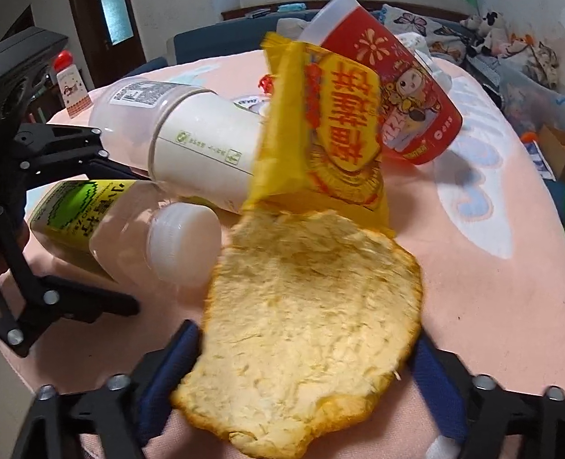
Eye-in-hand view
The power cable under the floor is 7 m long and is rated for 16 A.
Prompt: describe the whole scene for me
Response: A pink-covered table holds a cluster of items: a pale, rough-edged piece that looks like peel or bread, a yellow packet, a red tub and some bottles. Black gripper parts come in from the left and the bottom corners. Behind the table there's a room with a door, dark blue seating and some plush toys.

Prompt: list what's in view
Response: table, pale rough-edged piece, yellow packet, red tub, bottles, gripper, door, plush toys

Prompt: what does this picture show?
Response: A gripper's view of a pink tabletop with a yellow packet, a red tub, bottles and a pale rough-edged piece in front.

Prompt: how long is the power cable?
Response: 7 m

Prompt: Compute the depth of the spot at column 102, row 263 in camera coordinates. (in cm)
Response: 12.5

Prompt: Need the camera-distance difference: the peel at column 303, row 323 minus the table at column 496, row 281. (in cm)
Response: -2.3

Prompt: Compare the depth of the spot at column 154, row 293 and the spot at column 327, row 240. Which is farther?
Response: spot at column 154, row 293

